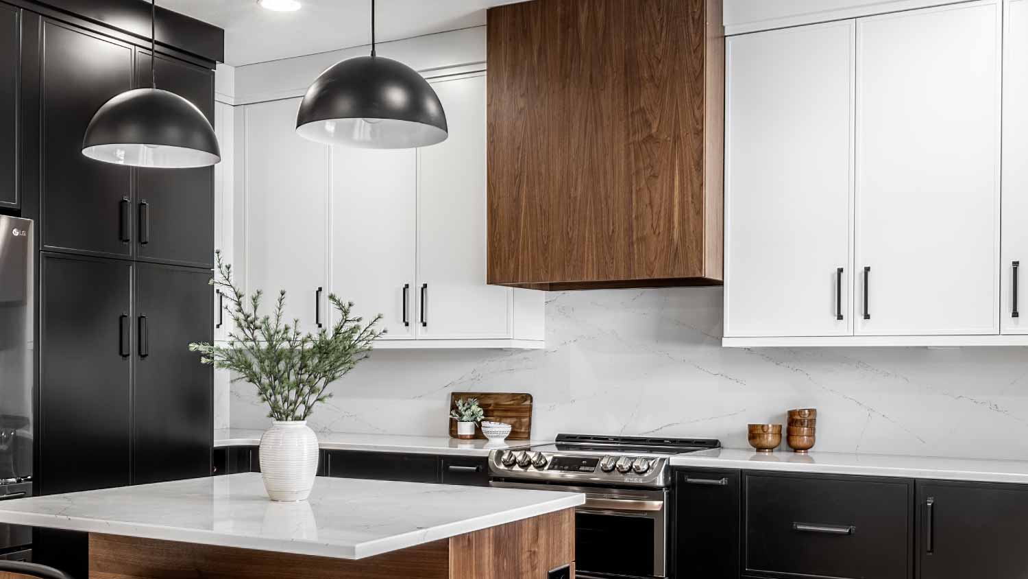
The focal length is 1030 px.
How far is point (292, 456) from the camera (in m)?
2.508
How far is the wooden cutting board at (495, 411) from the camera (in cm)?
481.2
